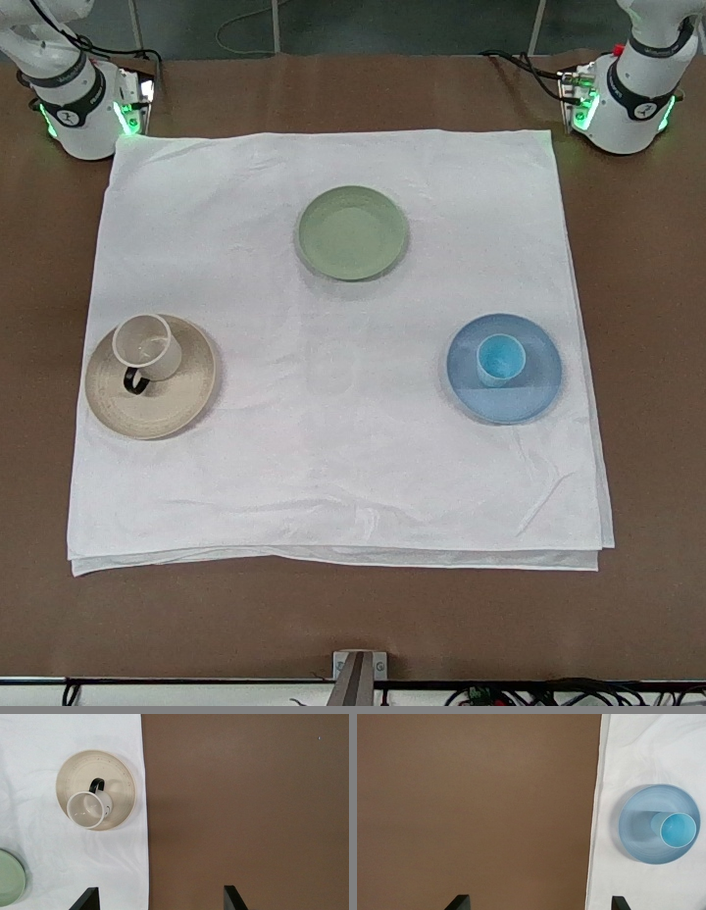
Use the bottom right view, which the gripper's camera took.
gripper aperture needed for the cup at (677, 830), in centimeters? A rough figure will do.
I'd say 10 centimeters.
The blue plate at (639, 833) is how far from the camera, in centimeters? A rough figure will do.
Depth: 60 centimeters.
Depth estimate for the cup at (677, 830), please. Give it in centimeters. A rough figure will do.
Close to 54 centimeters.
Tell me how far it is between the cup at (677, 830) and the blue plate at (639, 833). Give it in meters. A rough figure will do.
That's roughly 0.09 meters.
